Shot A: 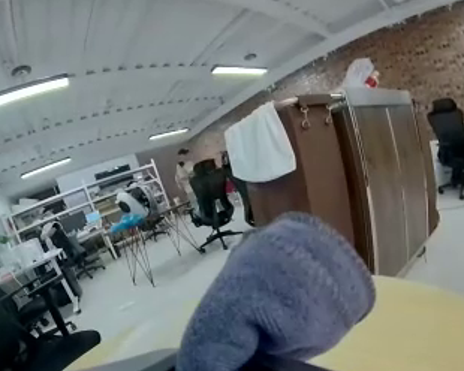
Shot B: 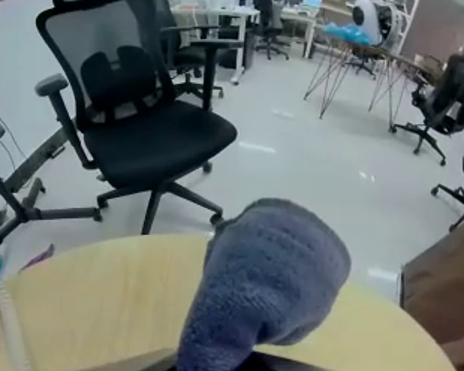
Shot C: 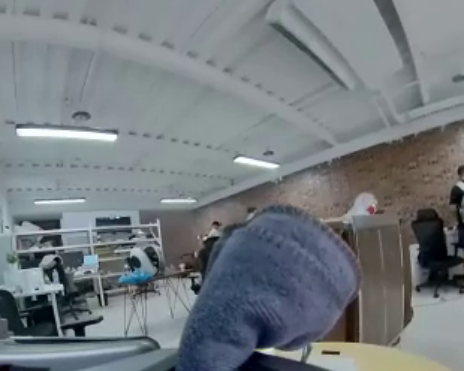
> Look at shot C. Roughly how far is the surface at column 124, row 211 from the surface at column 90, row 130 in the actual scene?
3.03 m
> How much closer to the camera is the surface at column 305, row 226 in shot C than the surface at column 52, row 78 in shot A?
1.83 m
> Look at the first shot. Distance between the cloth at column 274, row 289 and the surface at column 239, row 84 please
5.58 m
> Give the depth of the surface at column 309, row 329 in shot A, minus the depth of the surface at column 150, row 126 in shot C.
-3.21 m
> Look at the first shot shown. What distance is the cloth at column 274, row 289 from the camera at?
0.07 m
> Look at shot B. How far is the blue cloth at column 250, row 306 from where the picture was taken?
0.07 m
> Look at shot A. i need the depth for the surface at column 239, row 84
5.13 m
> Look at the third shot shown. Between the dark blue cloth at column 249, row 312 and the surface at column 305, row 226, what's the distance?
0.04 m
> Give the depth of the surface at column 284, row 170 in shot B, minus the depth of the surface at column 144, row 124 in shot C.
-1.76 m
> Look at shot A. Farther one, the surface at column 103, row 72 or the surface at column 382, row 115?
the surface at column 103, row 72
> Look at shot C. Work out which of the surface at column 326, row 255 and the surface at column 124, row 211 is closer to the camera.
the surface at column 326, row 255
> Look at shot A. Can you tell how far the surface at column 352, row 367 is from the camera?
0.15 m
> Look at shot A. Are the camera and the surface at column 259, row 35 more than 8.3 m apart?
no
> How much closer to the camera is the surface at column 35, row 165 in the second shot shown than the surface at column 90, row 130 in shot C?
1.09 m
